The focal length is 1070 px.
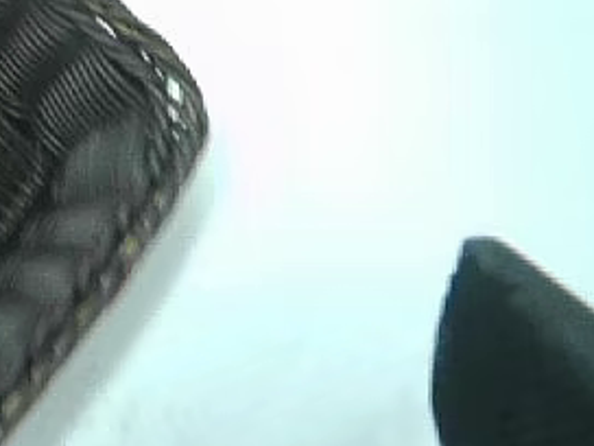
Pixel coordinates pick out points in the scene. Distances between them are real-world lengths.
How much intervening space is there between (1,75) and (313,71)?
0.129 meters

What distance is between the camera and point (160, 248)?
40.3 cm

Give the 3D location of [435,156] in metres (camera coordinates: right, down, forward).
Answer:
(0.054, -0.027, 0.433)

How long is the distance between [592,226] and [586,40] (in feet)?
0.247

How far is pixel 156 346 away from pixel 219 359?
24 millimetres

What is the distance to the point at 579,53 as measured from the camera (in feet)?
1.482

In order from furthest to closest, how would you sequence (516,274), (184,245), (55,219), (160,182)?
(184,245), (55,219), (160,182), (516,274)

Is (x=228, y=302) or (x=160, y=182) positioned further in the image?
(x=228, y=302)

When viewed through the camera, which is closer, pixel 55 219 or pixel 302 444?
pixel 55 219

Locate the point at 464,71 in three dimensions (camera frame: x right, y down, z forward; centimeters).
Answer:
(6.6, -6.1, 43.9)

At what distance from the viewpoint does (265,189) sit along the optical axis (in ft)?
1.360

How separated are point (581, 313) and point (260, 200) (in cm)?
31.1

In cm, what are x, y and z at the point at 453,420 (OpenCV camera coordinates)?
(1.6, 2.1, 12.2)

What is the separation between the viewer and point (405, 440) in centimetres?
42.2

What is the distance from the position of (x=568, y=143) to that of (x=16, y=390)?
25.2cm

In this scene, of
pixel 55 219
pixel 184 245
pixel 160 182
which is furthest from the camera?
pixel 184 245

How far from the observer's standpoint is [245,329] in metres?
0.409

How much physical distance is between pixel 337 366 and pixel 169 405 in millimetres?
65

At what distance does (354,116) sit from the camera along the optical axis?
0.426m

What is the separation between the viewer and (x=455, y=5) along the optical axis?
44.0 centimetres

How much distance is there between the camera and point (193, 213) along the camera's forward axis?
40.7cm

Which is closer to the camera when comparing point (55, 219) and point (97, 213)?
point (97, 213)

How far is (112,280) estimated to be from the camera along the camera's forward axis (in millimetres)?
304
